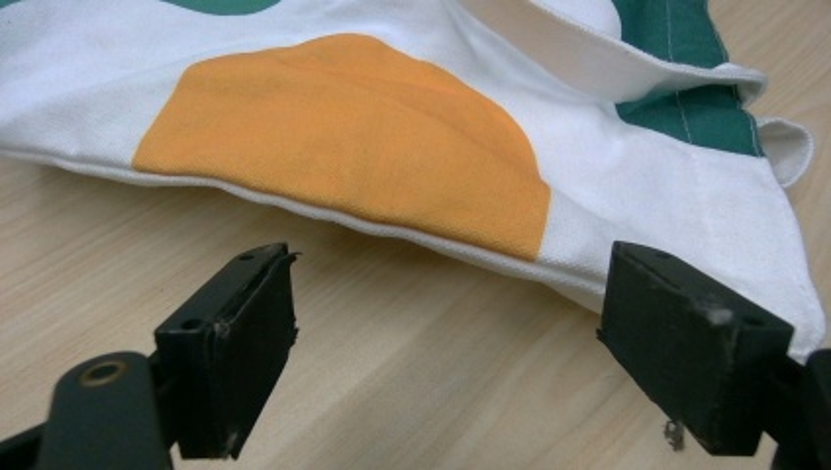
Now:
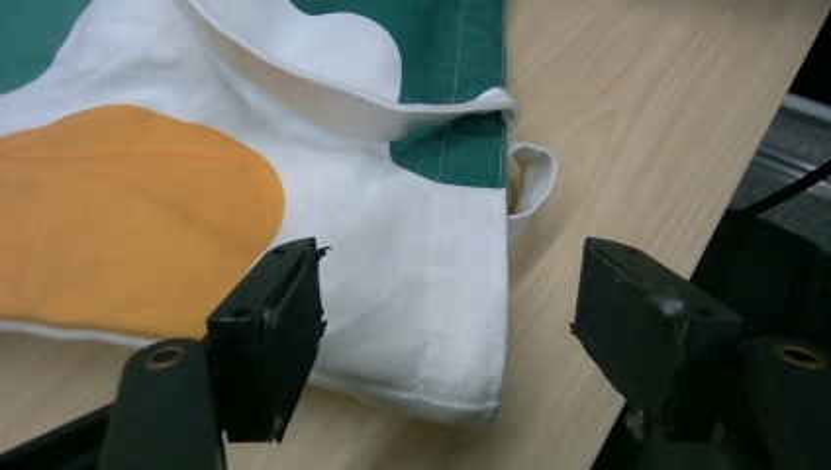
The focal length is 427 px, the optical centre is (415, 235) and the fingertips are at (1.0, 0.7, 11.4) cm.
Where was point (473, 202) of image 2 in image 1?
[738, 166]
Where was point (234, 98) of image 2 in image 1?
[462, 42]
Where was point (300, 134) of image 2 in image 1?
[527, 84]
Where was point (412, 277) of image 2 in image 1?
[691, 226]
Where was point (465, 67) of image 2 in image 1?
[679, 42]
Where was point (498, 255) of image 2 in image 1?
[785, 216]
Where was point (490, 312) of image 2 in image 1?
[789, 267]
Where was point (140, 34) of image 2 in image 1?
out of view
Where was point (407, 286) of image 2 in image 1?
[687, 233]
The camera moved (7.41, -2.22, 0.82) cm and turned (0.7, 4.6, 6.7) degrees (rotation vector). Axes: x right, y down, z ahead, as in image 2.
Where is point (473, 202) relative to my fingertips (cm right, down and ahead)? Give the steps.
Match in image 1: (738, 166)
Lens distortion: small
Without the rotation = (738, 166) rotated by (-0.7, -4.6, -6.7) degrees = (677, 142)
Disparity in x = 677 - 473 = 204 px
Pixels from centre = 677 - 415 = 262 px
Depth = (focal length · move right - pixels from centre · move ahead) / disparity = (427 · 7.41 - 262 · 0.82) / 204 = (3164.07 - 214.84) / 204 = 2949.23 / 204 = 14.5 cm
Right of the camera = (x - centre x) · depth / focal length = (473 - 415) · 14.5 / 427 = 2.0 cm
Down from the camera = (y - centre y) · depth / focal length = (202 - 235) · 14.5 / 427 = -1.1 cm
Offset = (right, down, depth) - fingertips = (2.0, -1.1, 14.5) - (1.0, 0.7, 11.4) = (1.0, -1.8, 3.1) cm
Between the fingers? no
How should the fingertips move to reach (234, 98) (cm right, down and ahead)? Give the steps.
Match in image 1: (462, 42)
Lens distortion: small
Without the rotation = (462, 42) rotated by (-0.7, -4.6, -6.7) degrees = (405, 47)
Disparity in x = 405 - 234 = 171 px
Pixels from centre = 405 - 415 = -10 px
Depth = (focal length · move right - pixels from centre · move ahead) / disparity = (427 · 7.41 - (-10) · 0.82) / 171 = (3164.07 - (-8.2)) / 171 = 3172.27 / 171 = 18.6 cm
Right of the camera = (x - centre x) · depth / focal length = (234 - 415) · 18.6 / 427 = -7.9 cm
Down from the camera = (y - centre y) · depth / focal length = (98 - 235) · 18.6 / 427 = -6.0 cm
Offset = (right, down, depth) - fingertips = (-7.9, -6.0, 18.6) - (1.0, 0.7, 11.4) = (-8.9, -6.7, 7.2) cm
Between the fingers? no
